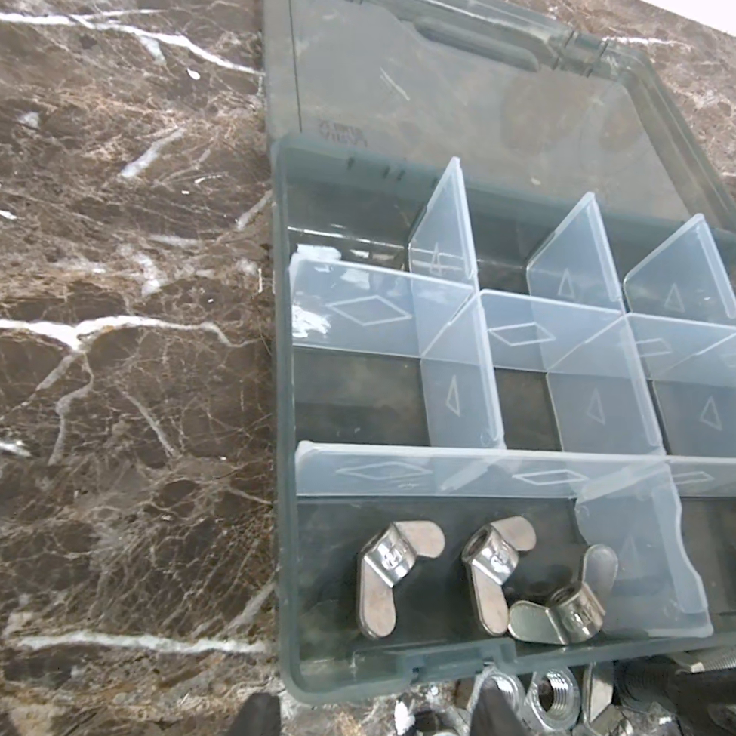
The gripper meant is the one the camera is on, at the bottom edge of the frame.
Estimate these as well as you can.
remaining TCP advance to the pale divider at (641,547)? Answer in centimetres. 10.5 centimetres.
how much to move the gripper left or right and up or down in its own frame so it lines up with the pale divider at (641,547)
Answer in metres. 0.111 metres to the right / 0.045 metres down.
